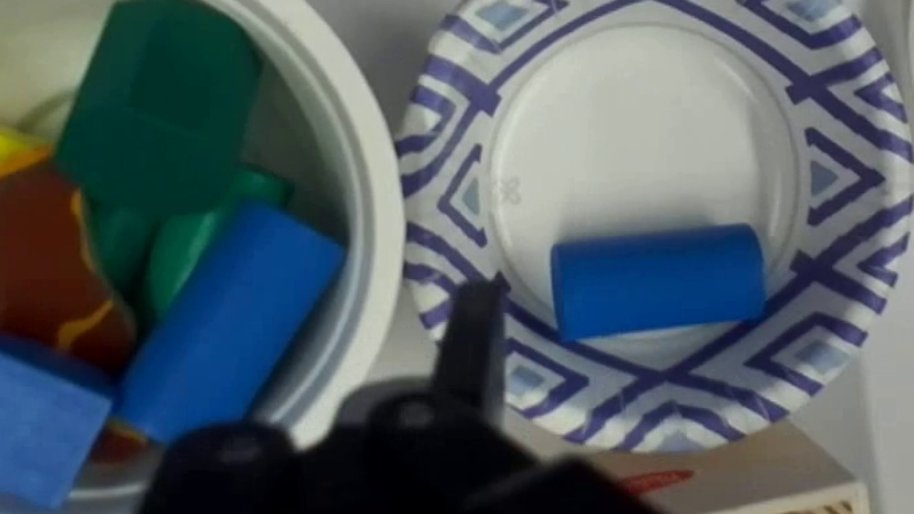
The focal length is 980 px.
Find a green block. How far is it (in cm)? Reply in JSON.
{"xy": [148, 148], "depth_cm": 23.7}
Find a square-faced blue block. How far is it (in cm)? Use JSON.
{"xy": [4, 430], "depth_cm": 23.1}
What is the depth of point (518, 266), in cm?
30.9
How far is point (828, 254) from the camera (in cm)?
30.8
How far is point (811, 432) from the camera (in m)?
0.339
